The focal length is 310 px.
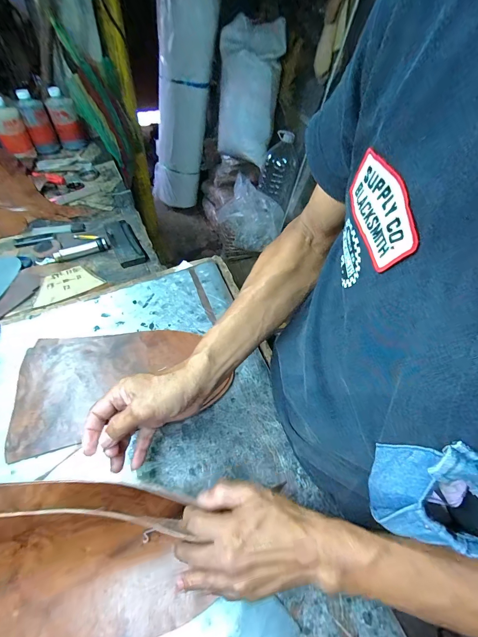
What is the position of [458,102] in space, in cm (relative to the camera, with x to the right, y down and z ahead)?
(11.3, -11.1, 15.8)

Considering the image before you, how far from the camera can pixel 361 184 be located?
0.729 ft

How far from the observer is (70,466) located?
39.4cm

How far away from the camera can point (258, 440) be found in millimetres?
414

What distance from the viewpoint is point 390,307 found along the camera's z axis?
0.696 ft

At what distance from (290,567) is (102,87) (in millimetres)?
1159

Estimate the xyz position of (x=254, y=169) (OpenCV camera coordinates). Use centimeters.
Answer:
(8.7, -83.2, 171.5)

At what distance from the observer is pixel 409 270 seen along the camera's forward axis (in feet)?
0.634

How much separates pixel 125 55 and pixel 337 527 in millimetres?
1353

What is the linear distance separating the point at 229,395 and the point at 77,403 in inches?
8.58

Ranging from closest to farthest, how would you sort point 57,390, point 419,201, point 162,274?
point 419,201 → point 57,390 → point 162,274

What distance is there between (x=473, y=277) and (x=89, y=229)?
2.417 ft

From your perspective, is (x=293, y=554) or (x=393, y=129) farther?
(x=293, y=554)

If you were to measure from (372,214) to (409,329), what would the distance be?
0.277 feet

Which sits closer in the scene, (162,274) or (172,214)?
(162,274)

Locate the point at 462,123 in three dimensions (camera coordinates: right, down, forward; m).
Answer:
(0.114, -0.100, 0.156)

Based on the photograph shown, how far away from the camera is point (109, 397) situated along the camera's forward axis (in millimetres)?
335

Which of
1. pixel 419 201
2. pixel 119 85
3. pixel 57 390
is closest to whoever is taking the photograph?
pixel 419 201

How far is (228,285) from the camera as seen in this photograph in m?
0.566

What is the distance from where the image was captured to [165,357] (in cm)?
47.8

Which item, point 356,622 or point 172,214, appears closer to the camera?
point 356,622

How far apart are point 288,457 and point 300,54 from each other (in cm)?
202.7

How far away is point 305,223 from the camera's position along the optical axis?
0.356 meters
